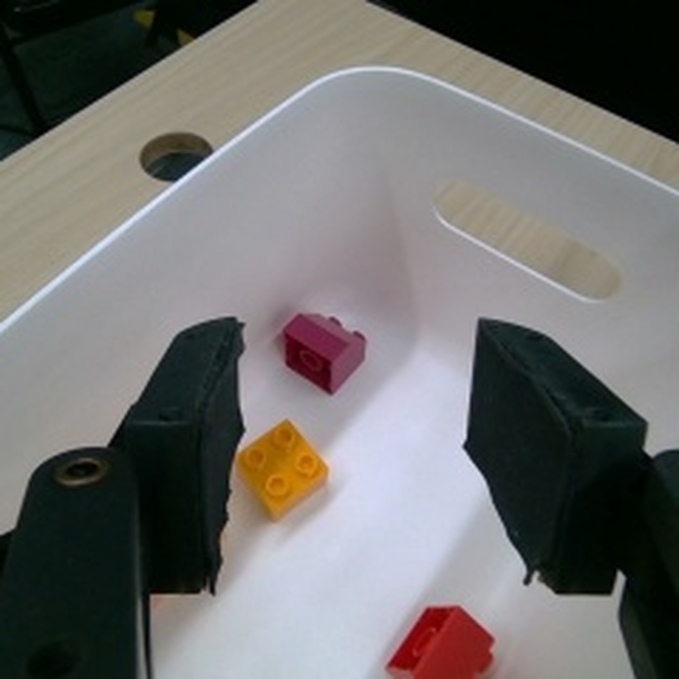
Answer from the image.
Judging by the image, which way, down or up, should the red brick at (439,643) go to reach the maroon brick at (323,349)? Up.
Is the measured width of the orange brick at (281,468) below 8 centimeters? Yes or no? Yes.
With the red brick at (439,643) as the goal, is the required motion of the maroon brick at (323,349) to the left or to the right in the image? Right.
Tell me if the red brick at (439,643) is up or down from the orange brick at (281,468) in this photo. Down.
